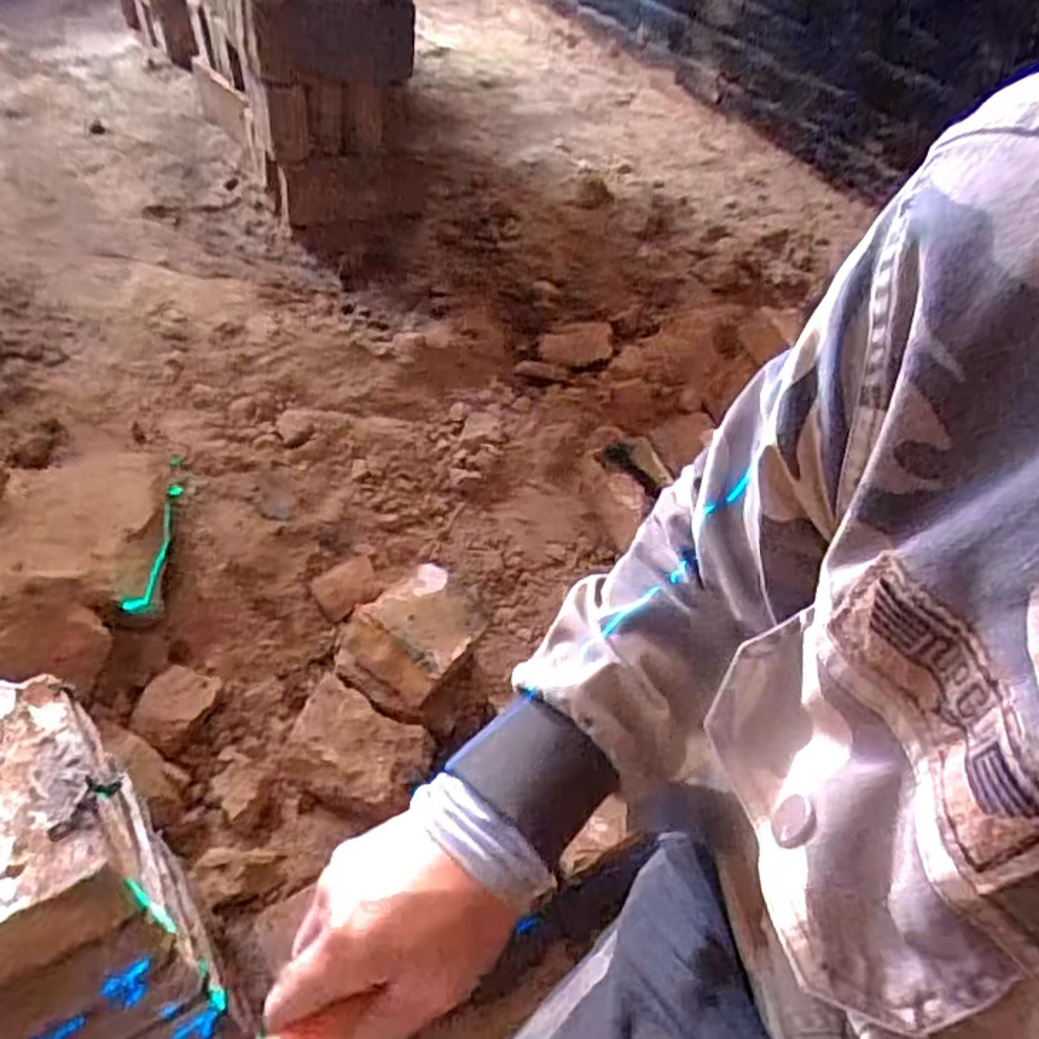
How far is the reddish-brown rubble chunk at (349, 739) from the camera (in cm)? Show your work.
Endpoints: (303, 706), (423, 779)
Real span ≈ 14.2 cm
Apparent span = √((423 − 303)² + (779 − 706)²) = 140 px
Focal length ≈ 810 px
Distance from the camera = focal length × real span ÷ apparent span = 810 × 14.2 ÷ 140 = 82.2 cm
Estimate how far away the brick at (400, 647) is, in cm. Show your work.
Endpoints: (465, 589), (371, 702)
Real span ≈ 15.8 cm
Apparent span = √((465 − 371)² + (702 − 589)²) = 147 px
Distance from the camera = focal length × real span ÷ apparent span = 810 × 15.8 ÷ 147 = 87.1 cm
